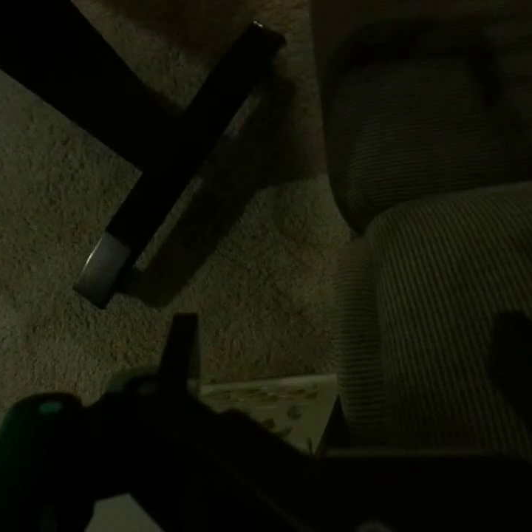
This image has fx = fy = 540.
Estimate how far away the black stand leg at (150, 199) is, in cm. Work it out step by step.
Physical size ≈ 60.5 cm
Opposite edges: (83, 296), (269, 30)
Size in pixels = √((269 - 83)² + (296 - 30)²) = 325 px
Depth = focal length × physical size / size in pixels = 540 × 60.5 / 325 = 100.5 cm
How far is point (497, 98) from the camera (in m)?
0.65
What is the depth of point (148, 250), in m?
1.12
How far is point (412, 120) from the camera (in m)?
0.66
